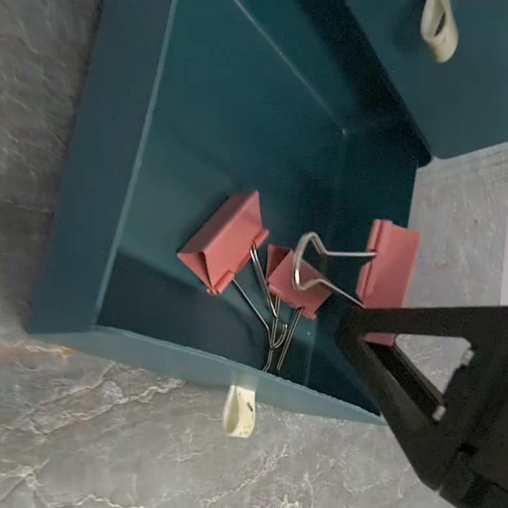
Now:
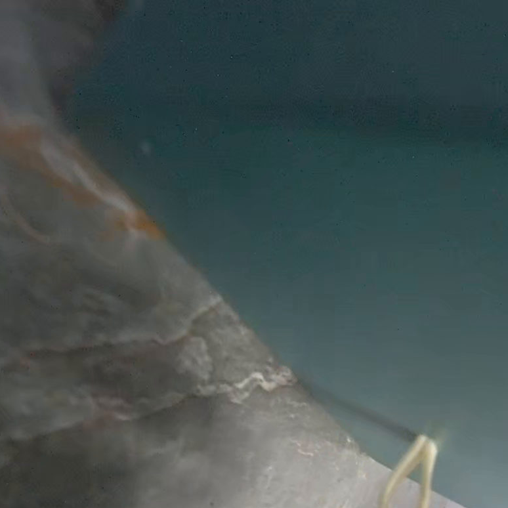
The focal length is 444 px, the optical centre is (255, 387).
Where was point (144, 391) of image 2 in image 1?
[90, 407]
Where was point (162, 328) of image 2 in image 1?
[89, 382]
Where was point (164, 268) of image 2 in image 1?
[81, 362]
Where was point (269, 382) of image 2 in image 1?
[163, 388]
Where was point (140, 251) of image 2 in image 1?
[68, 360]
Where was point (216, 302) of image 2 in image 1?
[111, 365]
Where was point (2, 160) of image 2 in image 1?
[16, 355]
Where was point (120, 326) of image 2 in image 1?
[70, 387]
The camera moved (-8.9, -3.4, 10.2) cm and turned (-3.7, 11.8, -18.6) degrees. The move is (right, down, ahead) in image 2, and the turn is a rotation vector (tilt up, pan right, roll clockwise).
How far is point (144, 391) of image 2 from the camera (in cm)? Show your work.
Same point in image 1: (90, 407)
Lens distortion: small
With the camera's turn undone = (90, 407) rotated by (3.7, -11.8, 18.6) degrees = (-16, 304)
Disparity in x = -16 - 144 = -160 px
Pixels from centre = -16 - 255 = -271 px
Depth = (focal length * move right - pixels from centre * move ahead) / disparity = (444 * (-8.9) - (-271) * 10.2) / (-160) = (-3951.6 - (-2764.2)) / (-160) = -1187.4 / (-160) = 7.4 cm
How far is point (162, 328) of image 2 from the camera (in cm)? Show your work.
Same point in image 1: (89, 382)
Lens distortion: small
With the camera's turn undone = (89, 382) rotated by (3.7, -11.8, 18.6) degrees = (-9, 277)
Disparity in x = -9 - 162 = -171 px
Pixels from centre = -9 - 255 = -264 px
Depth = (focal length * move right - pixels from centre * move ahead) / disparity = (444 * (-8.9) - (-264) * 10.2) / (-171) = (-3951.6 - (-2692.8)) / (-171) = -1258.8 / (-171) = 7.4 cm
